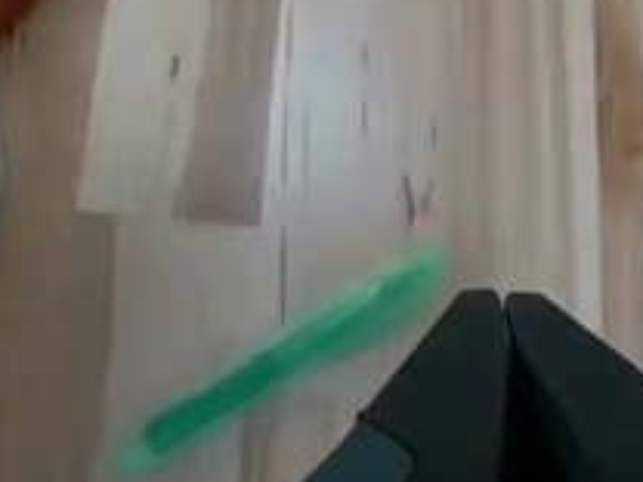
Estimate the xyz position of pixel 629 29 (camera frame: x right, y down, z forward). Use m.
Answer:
(0.087, -0.060, 0.273)

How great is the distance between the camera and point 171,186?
0.250 m

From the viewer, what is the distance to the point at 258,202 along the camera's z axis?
251 mm

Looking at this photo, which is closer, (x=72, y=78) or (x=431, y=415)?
(x=431, y=415)

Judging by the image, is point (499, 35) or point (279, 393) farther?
point (499, 35)

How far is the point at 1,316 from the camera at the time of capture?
238mm

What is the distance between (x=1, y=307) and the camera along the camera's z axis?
23.9cm

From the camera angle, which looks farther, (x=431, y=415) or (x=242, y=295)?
(x=242, y=295)

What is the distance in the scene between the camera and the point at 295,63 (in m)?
0.262

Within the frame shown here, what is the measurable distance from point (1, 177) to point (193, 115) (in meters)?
0.048

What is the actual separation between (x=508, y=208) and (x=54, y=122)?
116 mm

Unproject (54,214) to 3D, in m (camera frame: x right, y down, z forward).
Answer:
(-0.063, -0.007, 0.246)

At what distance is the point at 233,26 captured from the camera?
26.3 cm

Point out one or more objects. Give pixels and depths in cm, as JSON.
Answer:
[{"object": "green marker", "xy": [279, 366], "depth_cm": 23.8}]

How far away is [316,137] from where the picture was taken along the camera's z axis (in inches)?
10.11

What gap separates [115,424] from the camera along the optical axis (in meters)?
0.234

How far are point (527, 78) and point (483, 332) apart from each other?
18.6cm

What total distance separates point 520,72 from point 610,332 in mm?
73
